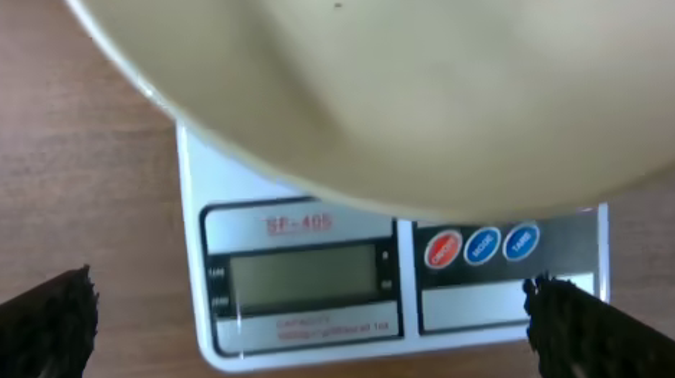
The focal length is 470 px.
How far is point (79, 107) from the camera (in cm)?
18.1
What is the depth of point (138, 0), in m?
0.102
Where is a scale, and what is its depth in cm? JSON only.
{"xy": [333, 283], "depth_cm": 16.6}
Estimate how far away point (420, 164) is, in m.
0.120
